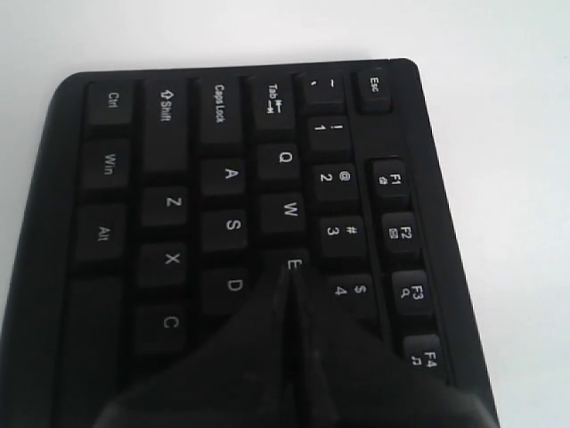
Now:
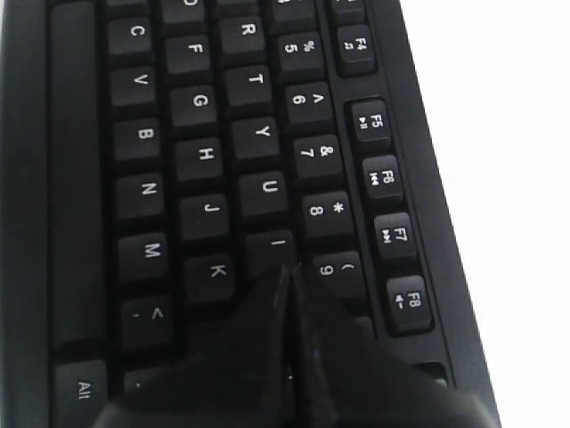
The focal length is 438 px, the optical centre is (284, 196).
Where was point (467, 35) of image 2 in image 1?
[534, 313]
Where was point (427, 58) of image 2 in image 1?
[493, 341]
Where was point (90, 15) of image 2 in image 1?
[118, 297]
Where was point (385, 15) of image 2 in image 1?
[455, 316]
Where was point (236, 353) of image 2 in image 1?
on the gripper
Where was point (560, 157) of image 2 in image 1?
out of view
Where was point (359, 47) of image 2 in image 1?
[429, 364]
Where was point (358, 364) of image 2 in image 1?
on the gripper
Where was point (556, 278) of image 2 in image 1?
out of view
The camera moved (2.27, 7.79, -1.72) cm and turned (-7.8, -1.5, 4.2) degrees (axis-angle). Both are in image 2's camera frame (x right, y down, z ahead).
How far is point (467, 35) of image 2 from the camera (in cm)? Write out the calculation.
In image 1: (534, 313)
Lens distortion: small
With the camera's turn undone = (534, 313) rotated by (7.8, 1.5, -4.2) degrees = (549, 234)
Parallax in y = 234 - 35 = 199 px
Pixels from centre = 234 - 196 = 38 px
Depth = (focal length * move down - pixels from centre * move ahead) / parallax = (438 * 7.79 - 38 * (-1.72)) / 199 = (3412.02 - (-65.36)) / 199 = 3477.38 / 199 = 17.5 cm
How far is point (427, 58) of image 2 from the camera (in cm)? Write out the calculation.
In image 1: (493, 341)
Lens distortion: small
With the camera's turn undone = (493, 341) rotated by (7.8, 1.5, -4.2) degrees = (508, 263)
Parallax in y = 263 - 58 = 205 px
Pixels from centre = 263 - 196 = 67 px
Depth = (focal length * move down - pixels from centre * move ahead) / parallax = (438 * 7.79 - 67 * (-1.72)) / 205 = (3412.02 - (-115.24)) / 205 = 3527.26 / 205 = 17.2 cm
